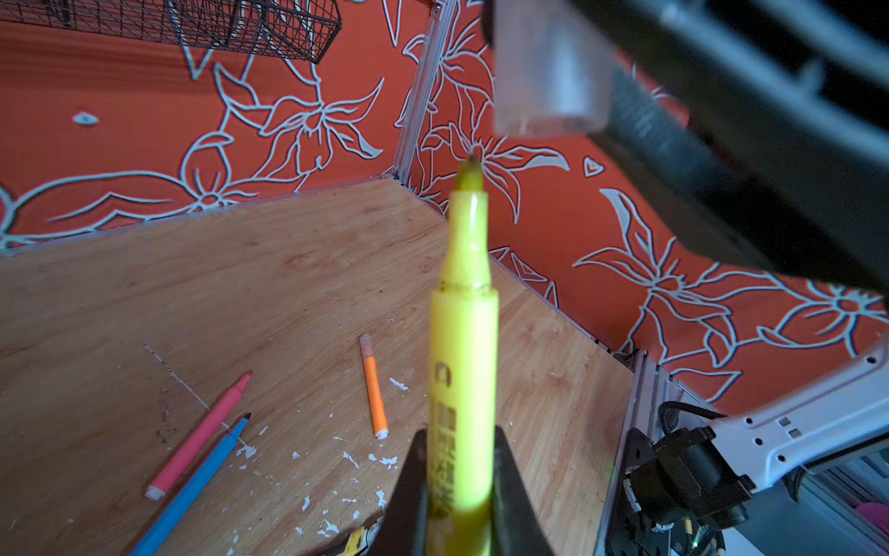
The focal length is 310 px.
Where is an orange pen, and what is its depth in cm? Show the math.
Location: (378, 413)
Edge pixels: (363, 334), (383, 438)
Span in pixels = sqrt((383 - 363)^2 + (438 - 334)^2) = 106 px
True span: about 13.4 cm
Depth = focal length * true span / span in pixels = 310 * 13.4 / 106 = 39.2 cm
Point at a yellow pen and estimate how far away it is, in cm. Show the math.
Location: (464, 510)
Edge pixels: (429, 356), (496, 357)
Span in pixels = sqrt((496 - 429)^2 + (357 - 356)^2) = 67 px
True span: about 1.4 cm
Depth = focal length * true span / span in pixels = 310 * 1.4 / 67 = 6.5 cm
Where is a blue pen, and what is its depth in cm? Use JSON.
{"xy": [171, 520], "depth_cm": 25.9}
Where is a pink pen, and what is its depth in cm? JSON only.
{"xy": [165, 479], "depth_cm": 27.3}
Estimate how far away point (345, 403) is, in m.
0.38
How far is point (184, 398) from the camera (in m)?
0.33
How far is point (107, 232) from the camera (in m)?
0.44
